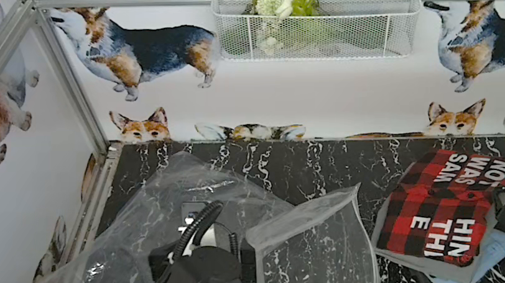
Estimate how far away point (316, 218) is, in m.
0.78
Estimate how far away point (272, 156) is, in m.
1.22
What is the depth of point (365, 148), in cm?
123.2
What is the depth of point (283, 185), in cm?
115.2
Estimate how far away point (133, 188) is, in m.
1.15
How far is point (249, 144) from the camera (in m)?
1.24
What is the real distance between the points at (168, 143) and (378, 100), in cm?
57.2
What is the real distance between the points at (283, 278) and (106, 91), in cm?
63.5
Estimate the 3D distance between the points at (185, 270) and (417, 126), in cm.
92.4
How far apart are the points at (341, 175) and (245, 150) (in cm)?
26.4
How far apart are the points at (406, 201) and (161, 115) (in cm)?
67.0
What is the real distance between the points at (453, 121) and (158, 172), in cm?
78.6
